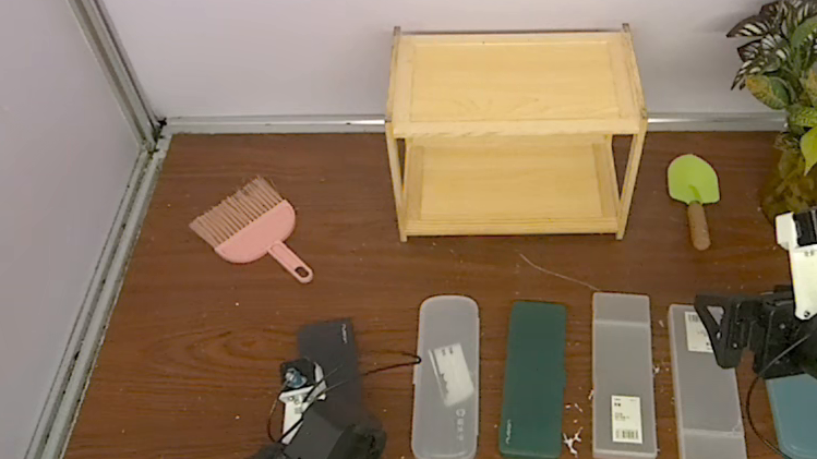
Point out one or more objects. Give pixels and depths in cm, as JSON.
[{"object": "dark green pencil case", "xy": [532, 418], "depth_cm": 90.4}, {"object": "frosted pencil case with barcode", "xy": [622, 323], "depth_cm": 98.8}, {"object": "green trowel with wooden handle", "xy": [693, 181], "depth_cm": 115.7}]
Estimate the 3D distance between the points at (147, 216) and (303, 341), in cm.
34.4
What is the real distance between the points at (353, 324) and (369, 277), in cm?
7.5
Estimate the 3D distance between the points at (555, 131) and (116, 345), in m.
0.619
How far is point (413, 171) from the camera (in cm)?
115.5
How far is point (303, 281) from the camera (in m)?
1.058
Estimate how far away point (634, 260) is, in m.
1.075
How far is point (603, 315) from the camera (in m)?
1.001
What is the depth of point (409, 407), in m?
0.924
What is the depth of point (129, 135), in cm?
124.5
